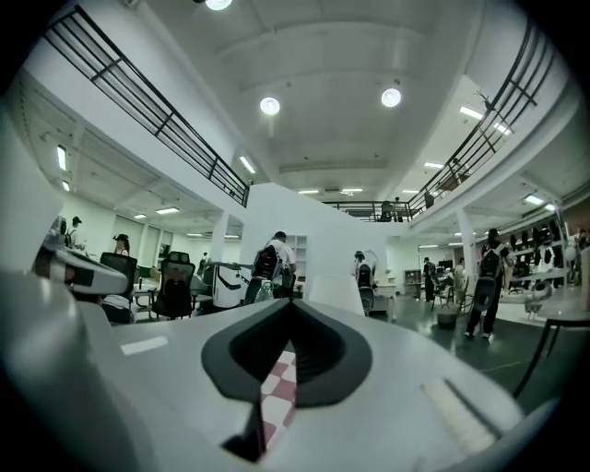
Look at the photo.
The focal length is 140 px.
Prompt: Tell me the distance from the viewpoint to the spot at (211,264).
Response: about 7.5 feet

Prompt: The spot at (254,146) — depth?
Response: about 13.3 feet

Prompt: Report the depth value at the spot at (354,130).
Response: about 12.3 feet

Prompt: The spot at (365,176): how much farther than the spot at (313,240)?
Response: about 8.0 feet

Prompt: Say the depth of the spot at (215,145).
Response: about 9.1 feet

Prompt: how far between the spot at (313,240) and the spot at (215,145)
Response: about 10.8 feet

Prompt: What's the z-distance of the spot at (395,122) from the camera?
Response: about 10.0 feet

